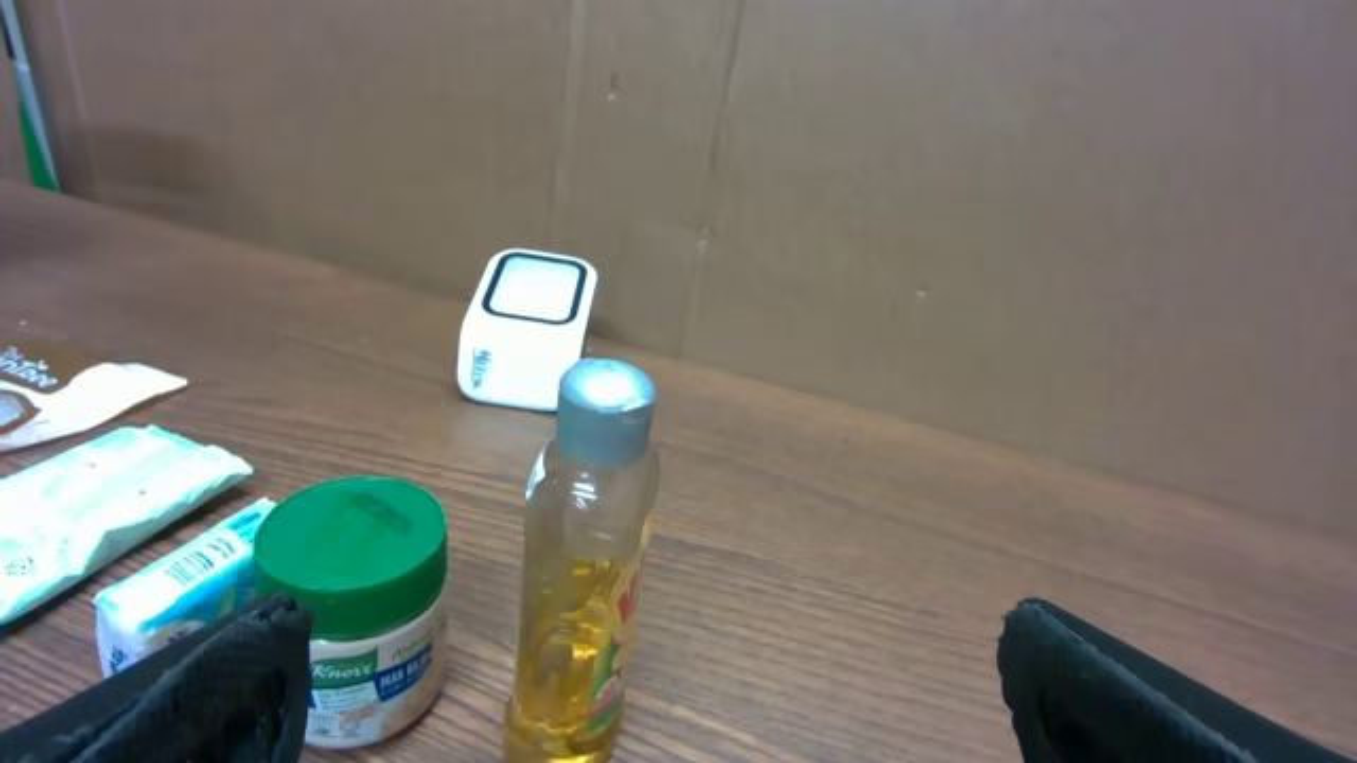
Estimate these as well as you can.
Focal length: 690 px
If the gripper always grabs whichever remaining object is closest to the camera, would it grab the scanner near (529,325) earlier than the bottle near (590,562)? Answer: No
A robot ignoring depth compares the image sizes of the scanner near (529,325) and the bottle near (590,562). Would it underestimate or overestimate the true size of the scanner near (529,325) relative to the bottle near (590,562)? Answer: Underestimate
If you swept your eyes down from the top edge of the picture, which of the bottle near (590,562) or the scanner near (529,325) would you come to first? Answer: The scanner
